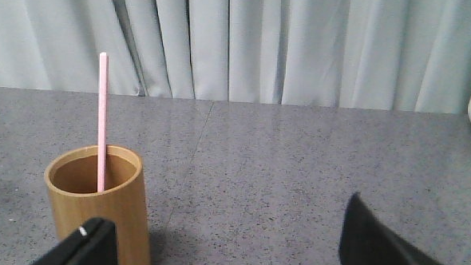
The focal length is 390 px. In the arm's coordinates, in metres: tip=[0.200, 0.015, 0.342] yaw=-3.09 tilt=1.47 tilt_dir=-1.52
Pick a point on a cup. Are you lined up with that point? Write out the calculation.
Cup: pixel (71, 174)
Where the gripper would land if lowered straight down: below the picture
Gap right in the picture: about -0.145 m
Gap up in the picture: about 0.225 m
Picture right, in the arm's axes = (cos(yaw), sin(yaw)) = (cos(-3.09), sin(-3.09)) = (-0.999, -0.052)
Picture up, in the arm's axes = (-sin(yaw), cos(yaw)) = (0.052, -0.999)
Move = gap right * picture right + gap up * picture up = -0.145 * (-0.999, -0.052) + 0.225 * (0.052, -0.999) = (0.157, -0.217) m
Goal = tip + move = (0.200, 0.015) + (0.157, -0.217) = (0.357, -0.202) m
Distance to move = sqrt(0.157^2 + (-0.217)^2) = 0.268 m
Lined up (within 0.02 m)? 0.268 >= 0.02, so no
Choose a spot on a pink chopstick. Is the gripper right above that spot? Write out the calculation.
Pink chopstick: pixel (103, 58)
Where the gripper would land if lowered straight down: below the picture
Gap right in the picture: about -0.112 m
Gap up in the picture: about 0.275 m
Picture right, in the arm's axes = (cos(yaw), sin(yaw)) = (cos(-3.09), sin(-3.09)) = (-0.999, -0.052)
Picture up, in the arm's axes = (-sin(yaw), cos(yaw)) = (0.052, -0.999)
Move = gap right * picture right + gap up * picture up = -0.112 * (-0.999, -0.052) + 0.275 * (0.052, -0.999) = (0.126, -0.269) m
Goal = tip + move = (0.200, 0.015) + (0.126, -0.269) = (0.326, -0.254) m
Distance to move = sqrt(0.126^2 + (-0.269)^2) = 0.297 m
Lined up (within 0.02 m)? 0.297 >= 0.02, so no
